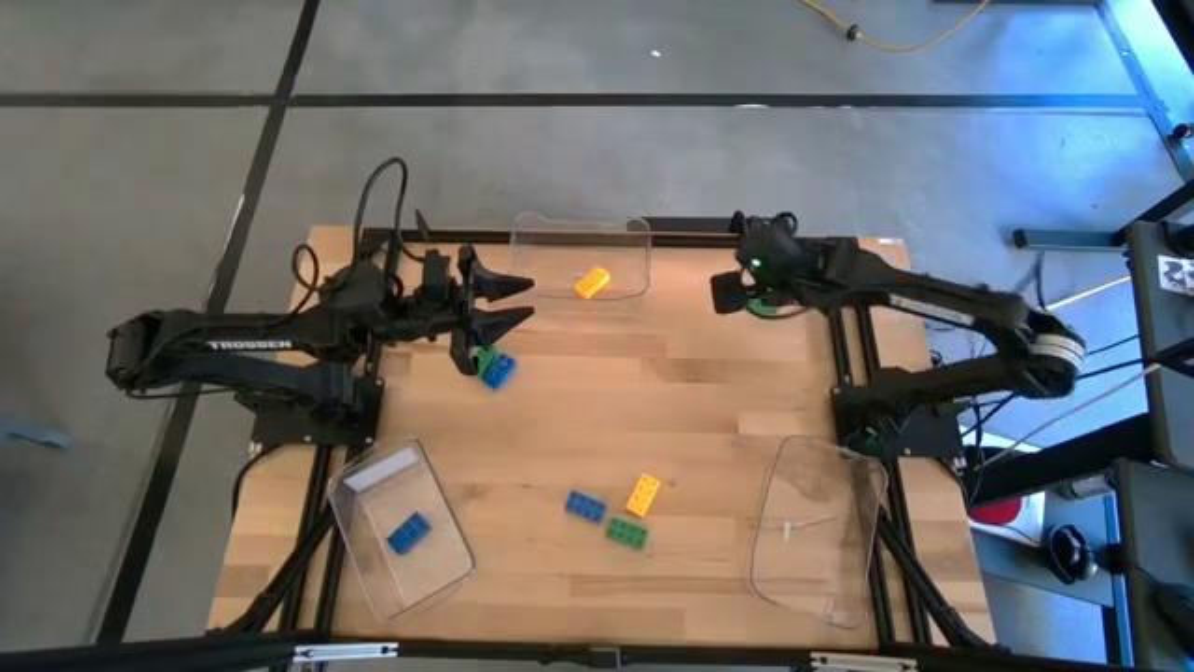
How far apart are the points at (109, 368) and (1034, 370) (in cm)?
107.7
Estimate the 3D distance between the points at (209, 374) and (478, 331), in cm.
38.3
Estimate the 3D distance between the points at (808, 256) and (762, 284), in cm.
11.6
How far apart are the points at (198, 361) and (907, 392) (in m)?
0.988
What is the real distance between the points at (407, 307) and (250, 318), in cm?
19.0
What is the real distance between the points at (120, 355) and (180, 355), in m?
0.071
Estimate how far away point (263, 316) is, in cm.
73.5
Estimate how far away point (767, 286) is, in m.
0.880
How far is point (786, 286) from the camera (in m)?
0.826
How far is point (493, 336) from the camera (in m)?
0.745
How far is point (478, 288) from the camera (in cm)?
78.1
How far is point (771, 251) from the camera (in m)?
0.792
